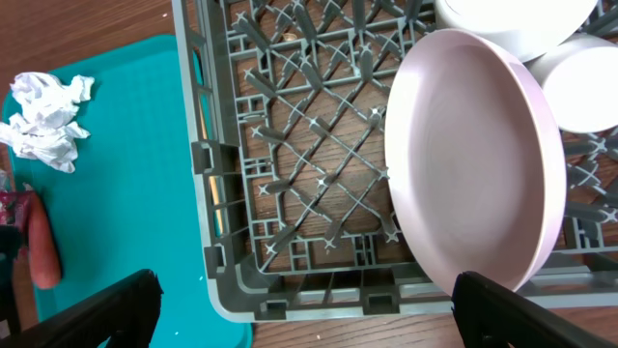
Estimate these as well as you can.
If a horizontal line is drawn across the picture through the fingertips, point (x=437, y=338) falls below it.
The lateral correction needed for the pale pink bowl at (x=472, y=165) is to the right.
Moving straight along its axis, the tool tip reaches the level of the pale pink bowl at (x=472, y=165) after 13.1 centimetres.
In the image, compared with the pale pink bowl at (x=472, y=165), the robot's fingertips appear lower.
